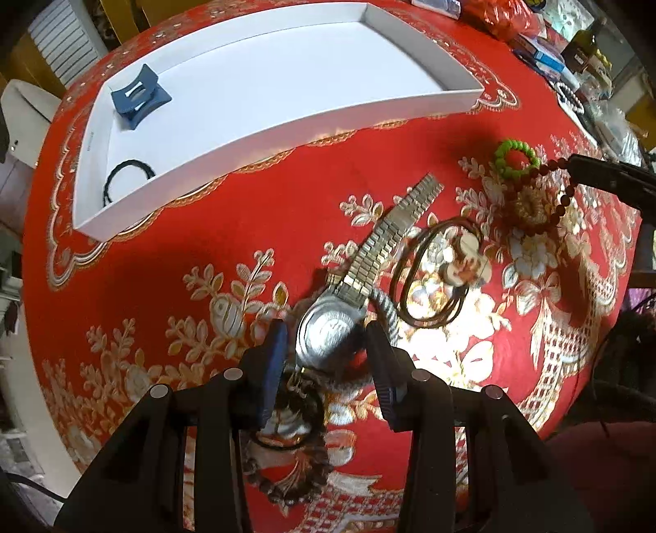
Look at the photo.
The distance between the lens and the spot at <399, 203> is 5.9 inches.
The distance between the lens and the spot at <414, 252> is 5.7 inches.
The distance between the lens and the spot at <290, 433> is 4.7 inches.
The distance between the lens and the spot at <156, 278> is 5.2 inches.
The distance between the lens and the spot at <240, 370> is 3.2 inches.
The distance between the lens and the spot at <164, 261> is 5.3 inches.
